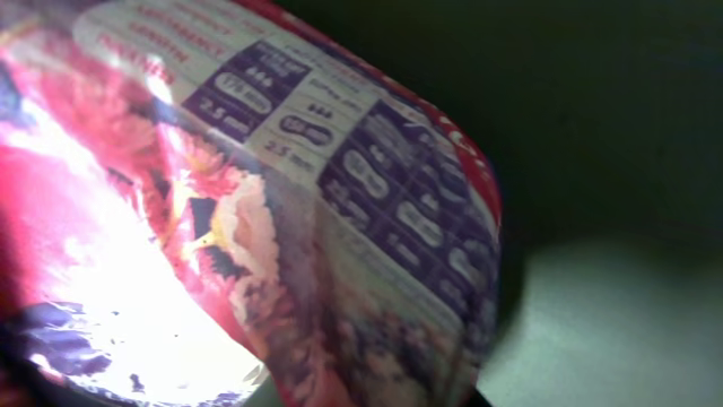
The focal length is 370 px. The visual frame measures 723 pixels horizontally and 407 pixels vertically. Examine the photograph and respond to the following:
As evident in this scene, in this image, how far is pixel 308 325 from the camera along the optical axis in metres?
0.065

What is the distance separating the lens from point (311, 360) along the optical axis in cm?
6.4

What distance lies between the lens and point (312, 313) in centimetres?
6.5
